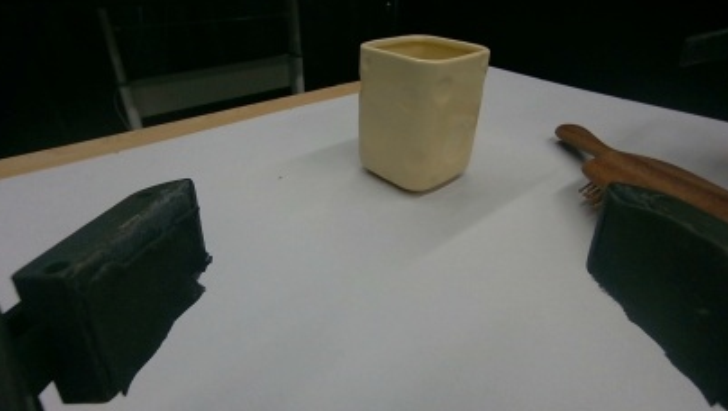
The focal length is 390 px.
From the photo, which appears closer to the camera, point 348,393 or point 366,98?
point 348,393

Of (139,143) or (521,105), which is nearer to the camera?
(139,143)

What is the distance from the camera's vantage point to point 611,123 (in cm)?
47.5

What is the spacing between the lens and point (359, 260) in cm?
25.8

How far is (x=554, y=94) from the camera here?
1.870 feet

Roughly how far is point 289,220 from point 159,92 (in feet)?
5.018

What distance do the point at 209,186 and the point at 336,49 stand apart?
190.9 cm

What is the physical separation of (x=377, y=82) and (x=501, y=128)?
0.218m

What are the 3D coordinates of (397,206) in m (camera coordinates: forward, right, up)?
(0.314, 0.027, -0.001)

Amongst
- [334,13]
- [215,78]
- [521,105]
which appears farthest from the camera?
[334,13]

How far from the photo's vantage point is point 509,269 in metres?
0.255

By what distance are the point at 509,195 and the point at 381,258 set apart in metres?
0.141

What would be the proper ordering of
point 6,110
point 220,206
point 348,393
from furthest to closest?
point 6,110, point 220,206, point 348,393

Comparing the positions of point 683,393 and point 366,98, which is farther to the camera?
point 366,98

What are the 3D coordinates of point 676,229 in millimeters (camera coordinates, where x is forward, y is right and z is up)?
(65, 53, -4)

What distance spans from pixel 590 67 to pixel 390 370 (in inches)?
26.24

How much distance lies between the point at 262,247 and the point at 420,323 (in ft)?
0.389

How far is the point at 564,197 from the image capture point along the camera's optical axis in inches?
13.01

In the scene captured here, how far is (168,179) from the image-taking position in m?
0.344

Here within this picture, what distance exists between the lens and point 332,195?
0.326m

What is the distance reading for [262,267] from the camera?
249 millimetres

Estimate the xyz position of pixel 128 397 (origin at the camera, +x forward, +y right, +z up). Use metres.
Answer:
(0.174, -0.106, -0.086)

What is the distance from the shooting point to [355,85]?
0.620 m
